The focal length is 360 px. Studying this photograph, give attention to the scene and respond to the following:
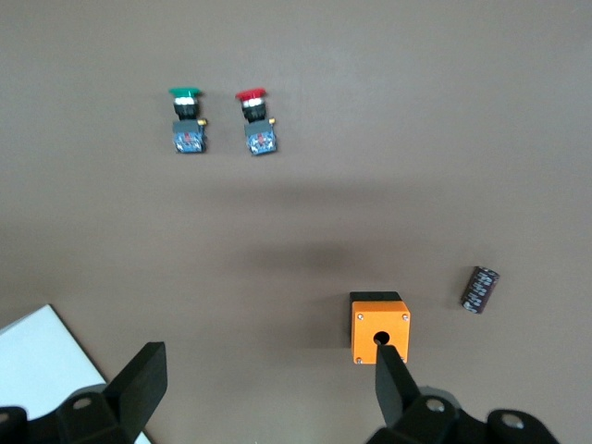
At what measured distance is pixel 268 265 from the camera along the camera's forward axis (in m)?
0.517

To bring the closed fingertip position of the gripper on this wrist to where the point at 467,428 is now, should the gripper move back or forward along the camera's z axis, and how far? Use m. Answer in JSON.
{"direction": "back", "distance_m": 0.063}

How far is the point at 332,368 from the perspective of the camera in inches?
22.01

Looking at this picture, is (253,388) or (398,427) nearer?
(398,427)

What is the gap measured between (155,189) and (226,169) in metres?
0.102

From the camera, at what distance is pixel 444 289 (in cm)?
52.2

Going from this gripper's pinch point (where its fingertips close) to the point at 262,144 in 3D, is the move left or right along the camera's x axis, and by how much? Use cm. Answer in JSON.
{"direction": "left", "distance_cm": 3.4}

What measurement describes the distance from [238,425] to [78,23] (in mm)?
628

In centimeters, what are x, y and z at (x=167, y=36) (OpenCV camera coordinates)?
(-16.3, -23.3, 44.2)

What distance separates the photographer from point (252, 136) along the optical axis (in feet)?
1.462

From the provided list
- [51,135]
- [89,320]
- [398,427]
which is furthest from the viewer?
[89,320]

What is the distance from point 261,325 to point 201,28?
41.4 centimetres

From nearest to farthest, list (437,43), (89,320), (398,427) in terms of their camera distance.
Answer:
(398,427)
(437,43)
(89,320)

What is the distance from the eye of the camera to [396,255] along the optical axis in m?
0.510

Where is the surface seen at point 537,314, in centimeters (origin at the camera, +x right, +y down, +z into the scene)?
(35.8, 13.7, 53.0)

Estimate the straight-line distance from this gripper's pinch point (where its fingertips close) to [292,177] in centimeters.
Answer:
34.4

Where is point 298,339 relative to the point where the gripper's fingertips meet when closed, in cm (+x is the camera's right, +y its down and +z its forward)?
(1.1, 11.8, 38.3)

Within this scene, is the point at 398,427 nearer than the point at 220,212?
Yes

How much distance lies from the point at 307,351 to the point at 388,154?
319mm

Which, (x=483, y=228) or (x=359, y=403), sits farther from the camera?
(x=359, y=403)

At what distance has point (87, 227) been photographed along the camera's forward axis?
1.665 feet

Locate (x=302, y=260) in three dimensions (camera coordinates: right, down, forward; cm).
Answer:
(0.5, 5.3, 51.4)

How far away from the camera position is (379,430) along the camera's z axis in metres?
0.089

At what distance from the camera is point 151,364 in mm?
135

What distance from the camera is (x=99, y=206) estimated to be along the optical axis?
0.500 m

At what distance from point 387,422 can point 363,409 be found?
51.0 cm

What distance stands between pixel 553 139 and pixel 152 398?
1.776 feet
